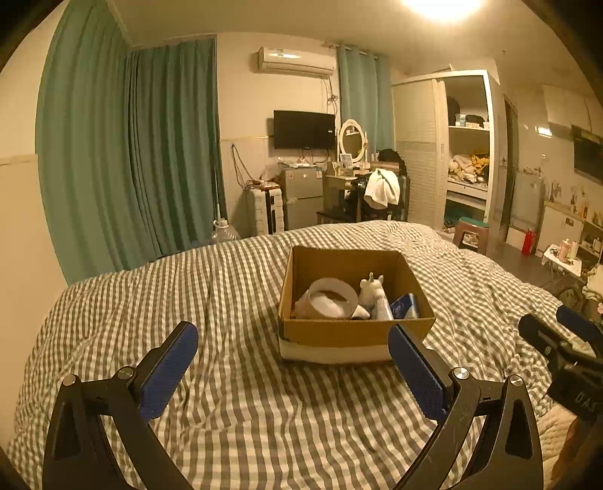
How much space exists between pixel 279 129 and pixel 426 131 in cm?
177.1

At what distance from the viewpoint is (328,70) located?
1.992m

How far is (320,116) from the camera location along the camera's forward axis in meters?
2.250

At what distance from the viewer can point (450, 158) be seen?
217.7 cm

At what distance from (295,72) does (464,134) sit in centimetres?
209.9

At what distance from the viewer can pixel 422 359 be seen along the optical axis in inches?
3.06

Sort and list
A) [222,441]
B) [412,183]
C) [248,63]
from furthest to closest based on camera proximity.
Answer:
[412,183]
[248,63]
[222,441]

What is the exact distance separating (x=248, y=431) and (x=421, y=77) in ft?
10.900

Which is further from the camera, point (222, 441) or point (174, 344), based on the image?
point (222, 441)

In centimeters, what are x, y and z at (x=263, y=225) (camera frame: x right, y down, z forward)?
(-27.0, -29.7, 211.8)

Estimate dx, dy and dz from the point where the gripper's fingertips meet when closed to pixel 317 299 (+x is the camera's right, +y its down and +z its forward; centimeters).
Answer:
(4.2, 3.3, 24.5)

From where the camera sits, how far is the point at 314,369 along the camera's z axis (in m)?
0.328

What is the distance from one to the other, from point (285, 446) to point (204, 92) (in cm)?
264.7

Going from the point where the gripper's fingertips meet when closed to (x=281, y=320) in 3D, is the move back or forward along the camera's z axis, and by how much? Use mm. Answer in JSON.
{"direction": "forward", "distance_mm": 145}

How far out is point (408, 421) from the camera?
0.227m

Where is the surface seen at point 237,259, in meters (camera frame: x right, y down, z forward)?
(-0.152, 0.005, 0.631)

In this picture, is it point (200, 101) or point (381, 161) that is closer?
point (200, 101)

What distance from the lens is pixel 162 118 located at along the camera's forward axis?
174.2cm

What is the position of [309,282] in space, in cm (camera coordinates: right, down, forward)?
(3.3, 4.8, 46.1)

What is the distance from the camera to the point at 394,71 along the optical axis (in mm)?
2191

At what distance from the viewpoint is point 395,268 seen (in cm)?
43.0

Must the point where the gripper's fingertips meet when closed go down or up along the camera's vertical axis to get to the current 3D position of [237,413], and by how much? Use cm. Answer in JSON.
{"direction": "down", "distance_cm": 15.7}

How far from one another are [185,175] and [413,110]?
9.243 ft

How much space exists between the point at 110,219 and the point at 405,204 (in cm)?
313.2

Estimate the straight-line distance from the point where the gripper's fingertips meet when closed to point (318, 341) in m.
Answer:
0.174

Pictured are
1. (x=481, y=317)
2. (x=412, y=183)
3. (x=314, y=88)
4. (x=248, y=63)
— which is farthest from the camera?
(x=412, y=183)
